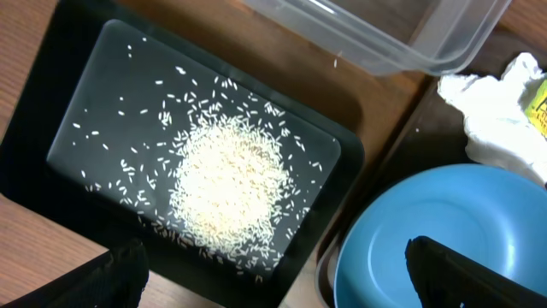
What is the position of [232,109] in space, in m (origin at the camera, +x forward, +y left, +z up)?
(0.257, 0.040, 0.041)

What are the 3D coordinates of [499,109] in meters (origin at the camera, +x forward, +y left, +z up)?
(0.240, -0.196, 0.040)

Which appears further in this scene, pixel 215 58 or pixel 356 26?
pixel 215 58

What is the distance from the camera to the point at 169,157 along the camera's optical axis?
264mm

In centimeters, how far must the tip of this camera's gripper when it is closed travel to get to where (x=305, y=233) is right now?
17.9

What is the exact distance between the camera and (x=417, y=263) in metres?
0.09

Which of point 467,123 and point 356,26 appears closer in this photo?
point 356,26

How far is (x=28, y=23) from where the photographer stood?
0.826 ft

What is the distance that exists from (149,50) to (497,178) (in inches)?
12.52

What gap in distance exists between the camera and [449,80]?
23.8 centimetres

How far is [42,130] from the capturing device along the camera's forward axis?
0.820 feet

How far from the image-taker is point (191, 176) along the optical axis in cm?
26.6

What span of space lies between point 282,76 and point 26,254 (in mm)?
317

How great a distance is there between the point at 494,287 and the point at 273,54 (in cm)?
23.3

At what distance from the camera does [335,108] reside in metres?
0.26

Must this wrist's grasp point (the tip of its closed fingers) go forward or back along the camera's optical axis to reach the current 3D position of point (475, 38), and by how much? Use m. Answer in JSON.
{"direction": "forward", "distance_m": 0.062}

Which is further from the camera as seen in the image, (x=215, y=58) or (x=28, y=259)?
(x=28, y=259)

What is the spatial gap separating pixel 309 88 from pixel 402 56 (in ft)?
0.34

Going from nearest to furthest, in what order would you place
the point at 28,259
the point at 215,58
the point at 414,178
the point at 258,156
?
1. the point at 414,178
2. the point at 215,58
3. the point at 258,156
4. the point at 28,259

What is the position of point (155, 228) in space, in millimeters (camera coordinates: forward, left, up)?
(274, 119, -73)

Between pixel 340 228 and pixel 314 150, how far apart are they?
0.268ft

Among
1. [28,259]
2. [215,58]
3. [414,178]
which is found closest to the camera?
[414,178]

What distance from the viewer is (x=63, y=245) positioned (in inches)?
11.07

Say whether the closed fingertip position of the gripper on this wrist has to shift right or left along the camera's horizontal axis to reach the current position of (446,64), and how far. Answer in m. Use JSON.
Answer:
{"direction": "right", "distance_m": 0.100}

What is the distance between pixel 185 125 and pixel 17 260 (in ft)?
0.75

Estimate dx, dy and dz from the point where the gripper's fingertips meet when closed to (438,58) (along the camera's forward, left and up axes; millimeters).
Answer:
(68, -98, 91)

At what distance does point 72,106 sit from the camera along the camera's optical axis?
0.852 ft
